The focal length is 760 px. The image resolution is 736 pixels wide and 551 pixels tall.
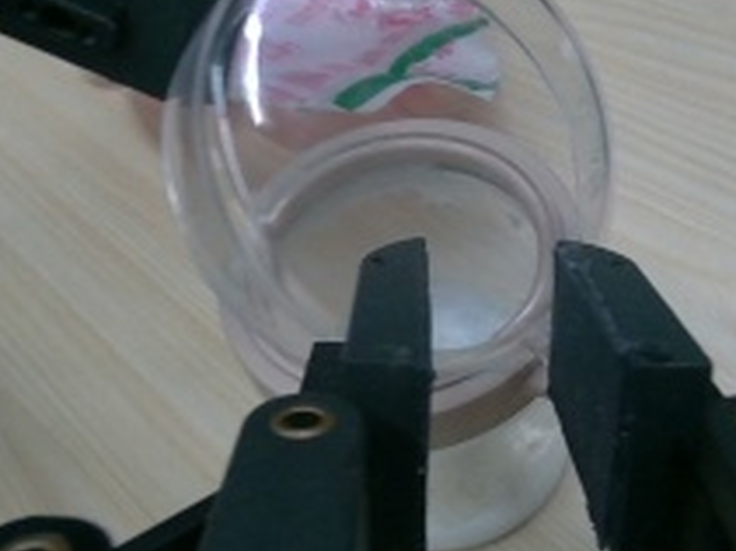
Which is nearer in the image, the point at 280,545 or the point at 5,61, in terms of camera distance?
the point at 280,545

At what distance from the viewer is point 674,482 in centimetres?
7.6

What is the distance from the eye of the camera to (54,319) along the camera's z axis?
0.295 meters

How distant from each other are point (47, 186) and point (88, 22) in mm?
225

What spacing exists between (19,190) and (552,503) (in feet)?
0.857

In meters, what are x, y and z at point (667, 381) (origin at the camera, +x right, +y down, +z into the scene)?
(0.030, 0.011, 0.073)

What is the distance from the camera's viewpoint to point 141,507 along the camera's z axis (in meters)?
0.242

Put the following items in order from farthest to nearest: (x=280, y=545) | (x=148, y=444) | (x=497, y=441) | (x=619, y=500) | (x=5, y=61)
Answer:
(x=5, y=61)
(x=148, y=444)
(x=497, y=441)
(x=619, y=500)
(x=280, y=545)

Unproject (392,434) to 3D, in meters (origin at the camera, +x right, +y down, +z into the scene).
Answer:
(0.003, 0.016, 0.075)

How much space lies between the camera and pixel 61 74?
0.385 metres

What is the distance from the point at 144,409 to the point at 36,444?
3.7 cm

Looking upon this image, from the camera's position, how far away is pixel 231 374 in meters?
0.264

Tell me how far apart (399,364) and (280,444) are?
14mm

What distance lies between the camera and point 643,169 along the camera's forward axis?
28.0 centimetres

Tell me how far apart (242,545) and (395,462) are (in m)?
0.023

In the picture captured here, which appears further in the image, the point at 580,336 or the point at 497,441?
the point at 497,441

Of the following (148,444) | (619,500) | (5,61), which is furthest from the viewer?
(5,61)

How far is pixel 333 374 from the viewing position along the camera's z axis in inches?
3.17

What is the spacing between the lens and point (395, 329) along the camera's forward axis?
0.081 metres

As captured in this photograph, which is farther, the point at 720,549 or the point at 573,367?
the point at 573,367

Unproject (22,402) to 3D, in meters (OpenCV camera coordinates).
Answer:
(-0.120, 0.044, 0.275)

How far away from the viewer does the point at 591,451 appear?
8.4 centimetres
